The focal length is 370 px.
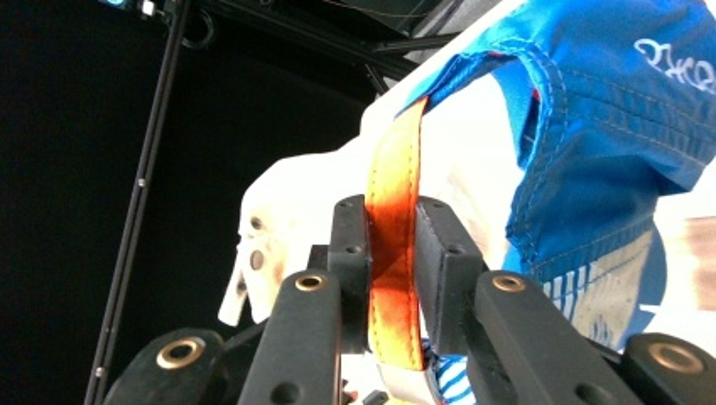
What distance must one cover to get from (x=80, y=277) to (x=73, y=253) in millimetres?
72

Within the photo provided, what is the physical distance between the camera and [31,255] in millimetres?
1019

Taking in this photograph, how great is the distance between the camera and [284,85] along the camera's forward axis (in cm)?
156.9

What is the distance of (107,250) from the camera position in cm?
110.7

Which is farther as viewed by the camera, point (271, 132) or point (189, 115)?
point (271, 132)

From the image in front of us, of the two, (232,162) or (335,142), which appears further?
(335,142)

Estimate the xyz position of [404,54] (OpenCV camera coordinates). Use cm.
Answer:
(23.6, -73.8, 183.5)

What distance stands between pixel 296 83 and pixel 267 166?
0.414m

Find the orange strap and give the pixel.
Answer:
[394, 253]

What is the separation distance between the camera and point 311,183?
255 mm

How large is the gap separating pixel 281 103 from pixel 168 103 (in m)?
0.438

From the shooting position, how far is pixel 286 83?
5.162ft

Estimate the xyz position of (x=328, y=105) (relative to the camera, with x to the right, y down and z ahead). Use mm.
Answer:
(-131, -439, 1667)

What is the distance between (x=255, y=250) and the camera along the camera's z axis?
24.1 centimetres

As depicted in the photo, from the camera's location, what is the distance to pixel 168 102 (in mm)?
1270

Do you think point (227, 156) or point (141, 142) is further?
point (227, 156)

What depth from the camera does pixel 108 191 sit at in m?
1.137

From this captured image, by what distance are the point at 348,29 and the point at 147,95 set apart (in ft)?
3.139
